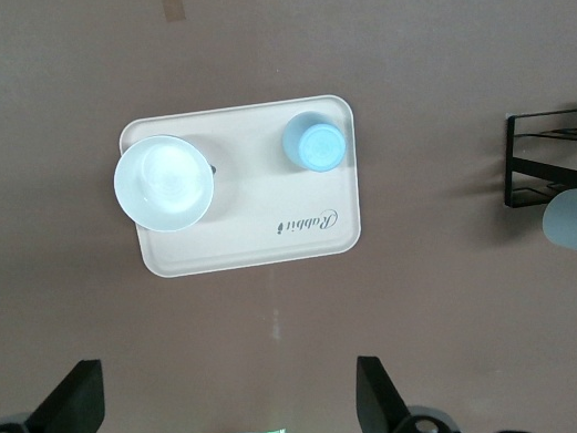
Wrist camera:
Hey, the gripper's getting a bit close to the light blue cup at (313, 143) — which way should it scoot sideways to back off?
=> Left
What camera-frame translation would place the white tray at (276, 210) exactly where the light blue cup at (313, 143) is (left/right, up/down, forward/back)?
=> 1.5in to the right, 3.1in up, 4.3in back
